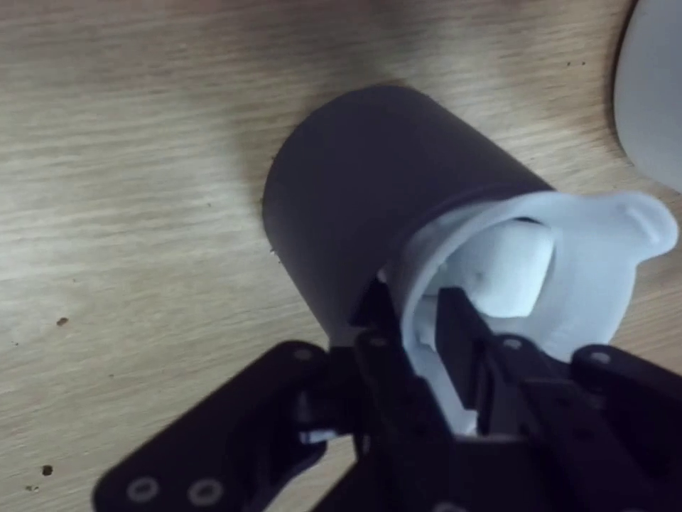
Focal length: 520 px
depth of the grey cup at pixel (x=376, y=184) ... 0.16 m.
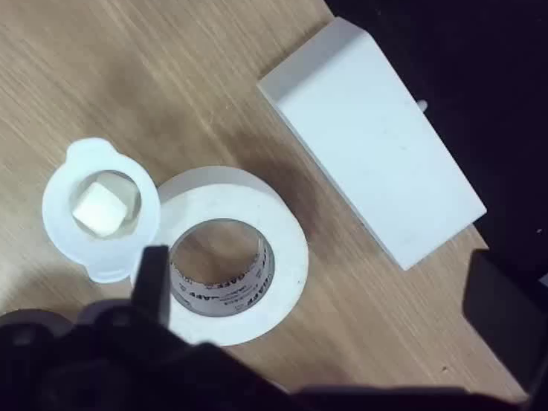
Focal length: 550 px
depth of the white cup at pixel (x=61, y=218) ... 0.35 m.
